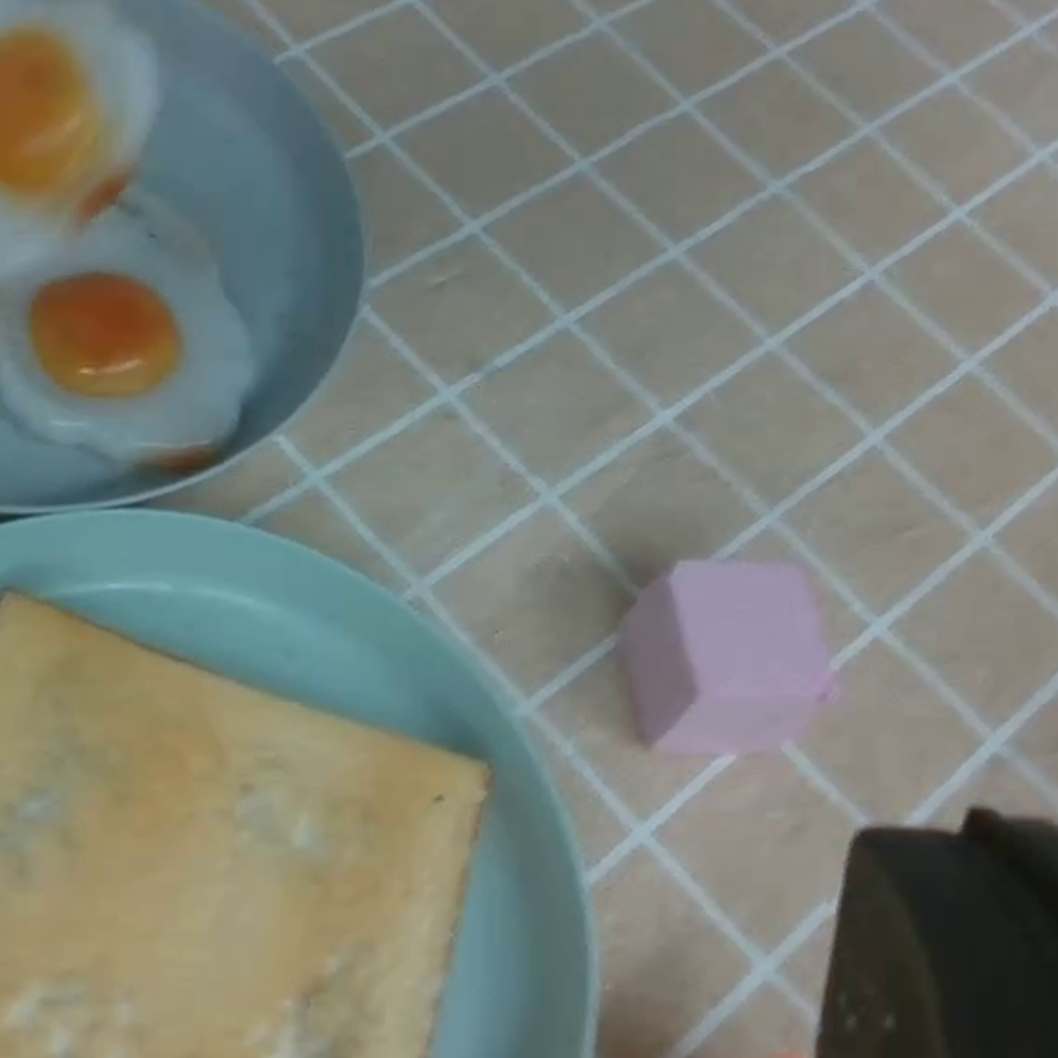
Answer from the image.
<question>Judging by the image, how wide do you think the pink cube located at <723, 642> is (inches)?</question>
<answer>Approximately 1.8 inches</answer>
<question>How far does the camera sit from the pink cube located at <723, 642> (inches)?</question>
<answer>Approximately 15.4 inches</answer>
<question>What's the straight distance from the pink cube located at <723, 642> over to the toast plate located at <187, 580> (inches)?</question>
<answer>Approximately 4.9 inches</answer>
